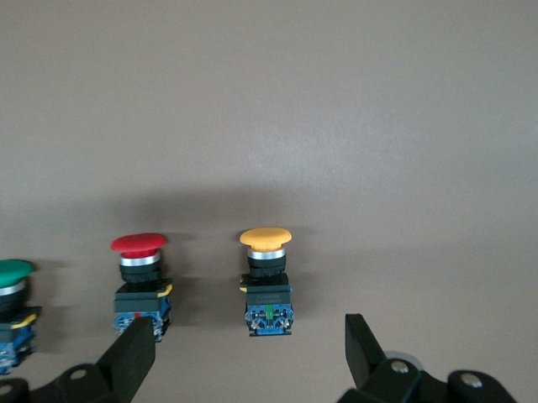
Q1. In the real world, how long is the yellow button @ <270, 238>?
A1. Looks like 1.5 in.

